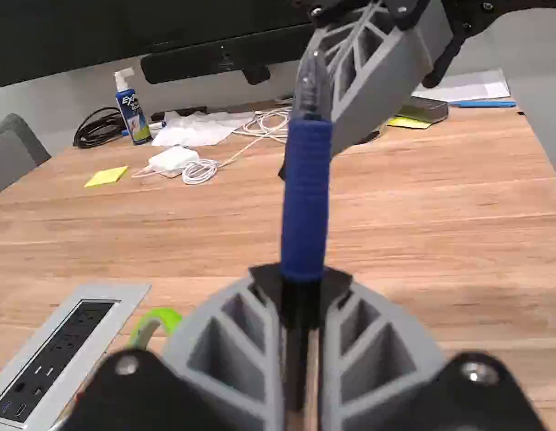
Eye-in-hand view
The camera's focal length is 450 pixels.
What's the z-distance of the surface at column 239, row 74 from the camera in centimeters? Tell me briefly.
It's about 119.1 centimetres away.
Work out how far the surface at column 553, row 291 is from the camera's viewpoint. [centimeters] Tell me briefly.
41.1 centimetres, roughly.
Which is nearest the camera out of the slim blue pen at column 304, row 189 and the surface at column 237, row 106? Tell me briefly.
Pretty sure it's the slim blue pen at column 304, row 189.
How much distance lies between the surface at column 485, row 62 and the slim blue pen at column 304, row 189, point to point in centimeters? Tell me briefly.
Close to 109.8 centimetres.
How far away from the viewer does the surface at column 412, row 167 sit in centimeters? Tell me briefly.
I'd estimate 69.2 centimetres.
